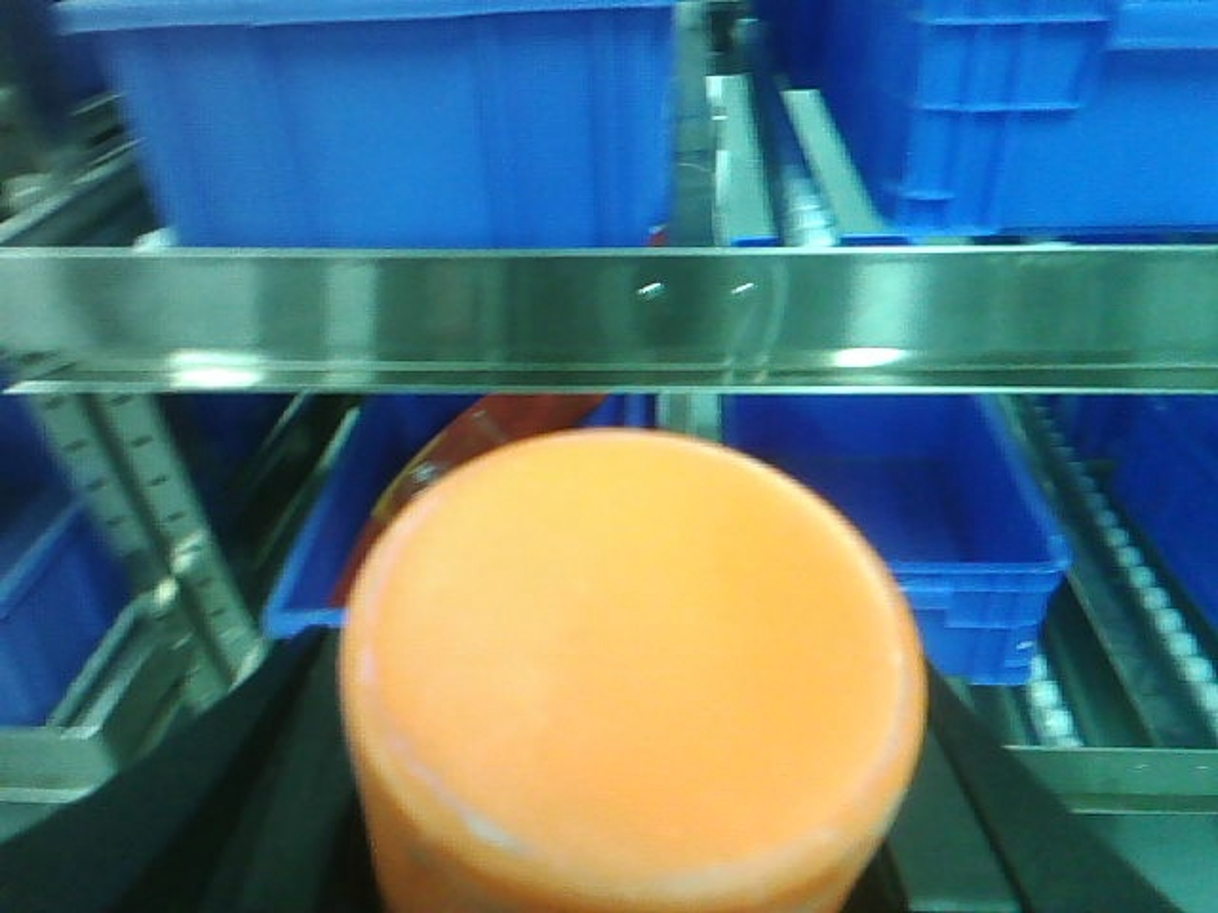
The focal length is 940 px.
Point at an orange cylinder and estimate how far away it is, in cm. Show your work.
Pixel: (632, 670)
Edge pixels: (341, 671), (922, 671)
Span in the image = 922 − 341 = 581 px
Real span ≈ 4.8 cm
Distance from the camera = focal length × real span / span in the image = 940 × 4.8 / 581 = 7.8 cm
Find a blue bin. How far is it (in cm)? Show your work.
Pixel: (297, 122)
Edge pixels: (130, 123), (668, 123)
Span in the image = 668 − 130 = 538 px
Real span ≈ 30.9 cm
Distance from the camera = focal length × real span / span in the image = 940 × 30.9 / 538 = 54.0 cm
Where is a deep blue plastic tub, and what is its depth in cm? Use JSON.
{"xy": [927, 474], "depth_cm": 118.2}
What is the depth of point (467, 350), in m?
0.564
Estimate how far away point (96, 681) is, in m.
0.918
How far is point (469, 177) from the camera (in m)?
0.535
